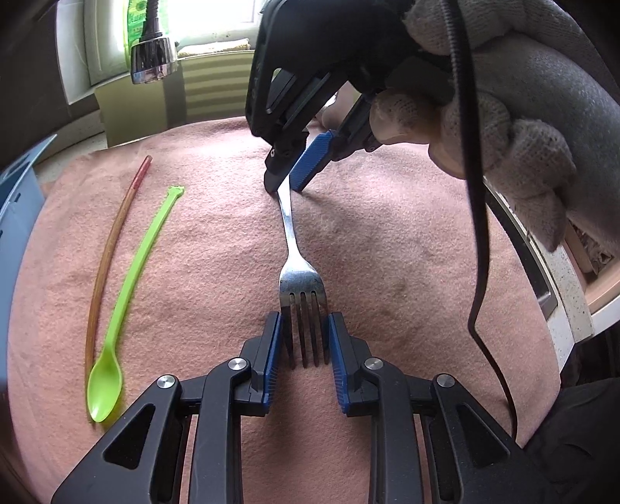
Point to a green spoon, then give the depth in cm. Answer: (128,279), 12 centimeters
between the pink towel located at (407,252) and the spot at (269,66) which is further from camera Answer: the pink towel located at (407,252)
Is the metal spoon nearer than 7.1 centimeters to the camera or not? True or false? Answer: not in the image
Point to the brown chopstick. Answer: (109,256)
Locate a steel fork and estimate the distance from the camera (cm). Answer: (300,279), 13 centimeters
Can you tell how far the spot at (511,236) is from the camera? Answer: 25 centimeters
